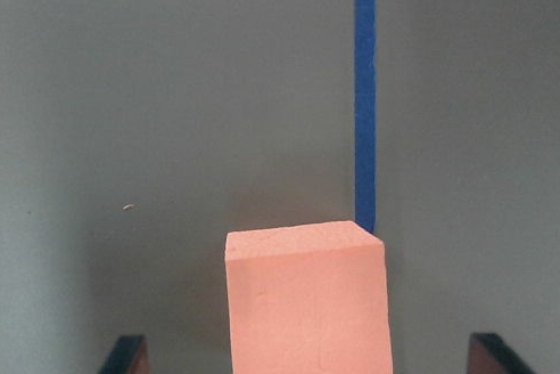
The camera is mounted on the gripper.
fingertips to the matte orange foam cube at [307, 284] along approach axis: 4 centimetres
